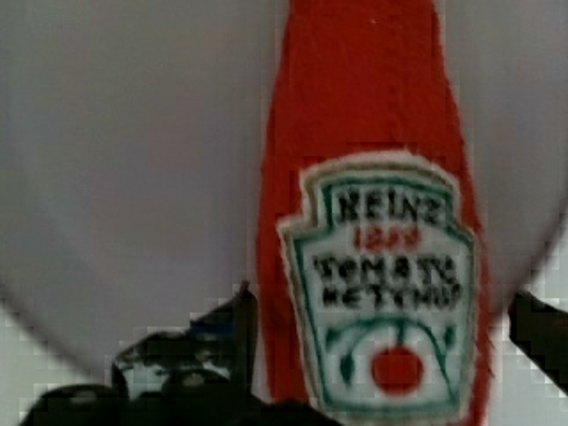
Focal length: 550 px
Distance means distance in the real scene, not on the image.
distance between point x=375, y=215 and point x=552, y=139 ... 9.0 cm
point x=375, y=215 depth value ... 16.0 cm
line length point x=297, y=393 to point x=545, y=114 ... 13.5 cm
point x=297, y=393 range from camera ... 16.1 cm
